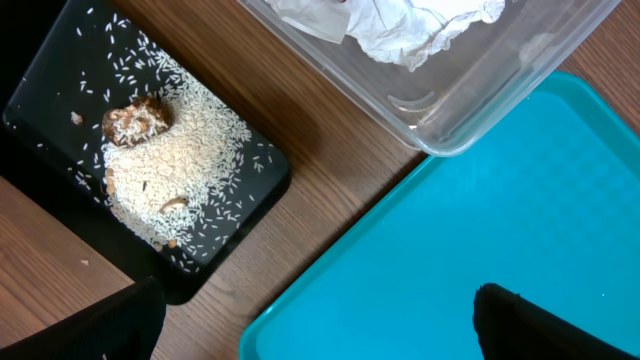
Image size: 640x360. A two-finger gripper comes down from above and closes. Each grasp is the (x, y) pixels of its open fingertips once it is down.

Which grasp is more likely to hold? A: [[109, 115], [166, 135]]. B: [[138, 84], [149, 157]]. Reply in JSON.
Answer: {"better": "B", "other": "finger_hits_object"}

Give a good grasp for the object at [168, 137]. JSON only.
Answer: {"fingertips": [[101, 113], [180, 134]]}

